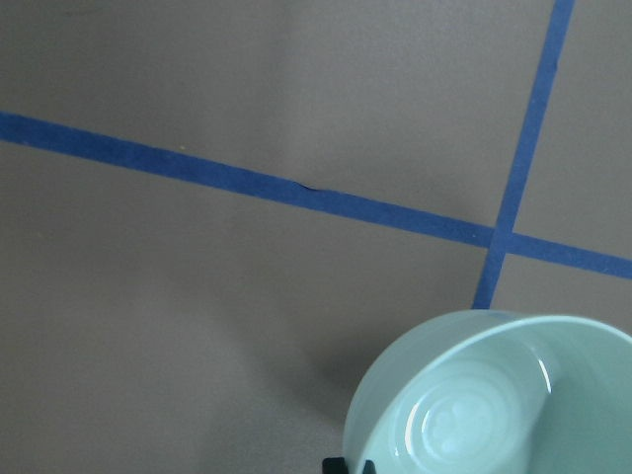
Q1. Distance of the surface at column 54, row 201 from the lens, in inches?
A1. It's about 6.5 inches away.

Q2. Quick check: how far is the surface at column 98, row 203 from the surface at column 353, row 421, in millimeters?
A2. ~125 millimeters

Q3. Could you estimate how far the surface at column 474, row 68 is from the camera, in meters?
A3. Roughly 0.193 meters.

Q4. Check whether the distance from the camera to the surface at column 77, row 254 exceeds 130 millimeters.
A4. yes

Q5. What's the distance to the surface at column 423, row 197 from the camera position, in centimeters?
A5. 19.8 centimeters or so.

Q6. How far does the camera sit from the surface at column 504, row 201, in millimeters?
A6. Roughly 208 millimeters.

